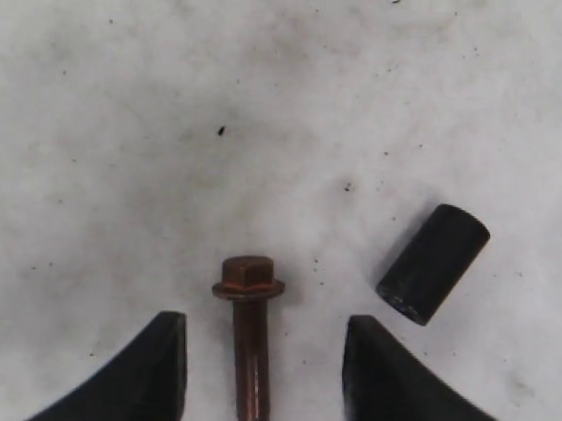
> Looking at the black sleeve, how wide is it? Round it. Write numbers in words.
two centimetres
> Tell me how long the black sleeve is, end to end. Round it. Write numbers in words.
four centimetres
> distance camera the copper bolt
Round it. Write numbers in words.
fourteen centimetres
> Need depth of the black sleeve from the camera. Round it. Write numbers in words.
fourteen centimetres
